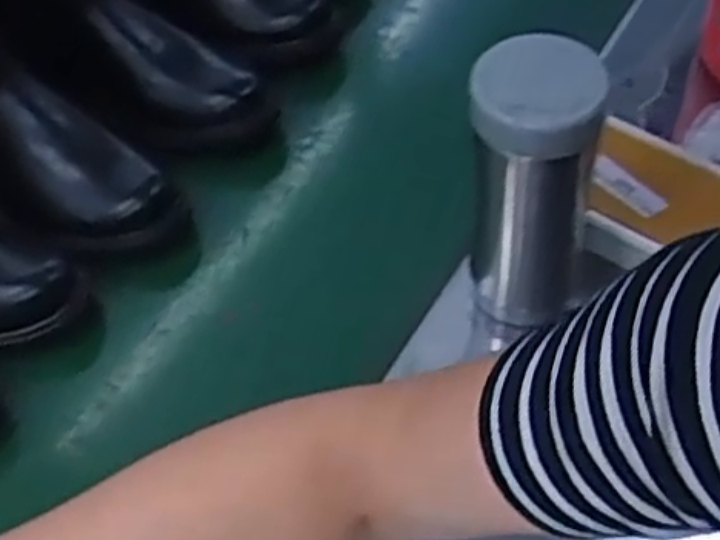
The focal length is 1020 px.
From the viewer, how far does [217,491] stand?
16.99 inches

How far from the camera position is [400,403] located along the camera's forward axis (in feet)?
1.439

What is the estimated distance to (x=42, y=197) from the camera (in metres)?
0.704

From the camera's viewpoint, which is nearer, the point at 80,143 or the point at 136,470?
the point at 136,470

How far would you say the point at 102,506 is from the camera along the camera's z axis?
0.434 metres

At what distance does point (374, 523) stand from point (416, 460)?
35 millimetres

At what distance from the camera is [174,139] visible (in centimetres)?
74.5

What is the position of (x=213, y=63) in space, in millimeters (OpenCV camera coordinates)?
(-108, -152, 769)

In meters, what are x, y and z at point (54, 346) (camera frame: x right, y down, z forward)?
(-0.194, 0.049, 0.669)

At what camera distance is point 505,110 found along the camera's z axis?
511 mm

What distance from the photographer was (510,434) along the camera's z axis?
34.3 cm

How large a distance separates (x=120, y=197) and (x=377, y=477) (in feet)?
1.165

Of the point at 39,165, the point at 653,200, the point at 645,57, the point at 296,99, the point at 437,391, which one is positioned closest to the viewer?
the point at 437,391

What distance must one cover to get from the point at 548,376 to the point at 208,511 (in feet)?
0.568

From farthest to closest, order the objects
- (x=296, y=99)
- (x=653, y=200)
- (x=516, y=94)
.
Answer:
(x=296, y=99) > (x=653, y=200) > (x=516, y=94)

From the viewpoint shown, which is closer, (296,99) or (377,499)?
(377,499)

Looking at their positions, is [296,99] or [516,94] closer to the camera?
[516,94]

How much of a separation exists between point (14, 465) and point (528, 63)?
40.8cm

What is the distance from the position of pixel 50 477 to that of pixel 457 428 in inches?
13.78

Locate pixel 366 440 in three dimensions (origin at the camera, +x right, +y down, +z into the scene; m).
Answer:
(0.003, 0.073, 0.435)

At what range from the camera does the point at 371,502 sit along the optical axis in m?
0.436

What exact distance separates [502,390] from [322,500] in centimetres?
12.3

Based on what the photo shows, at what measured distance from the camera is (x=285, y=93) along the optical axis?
0.798 m
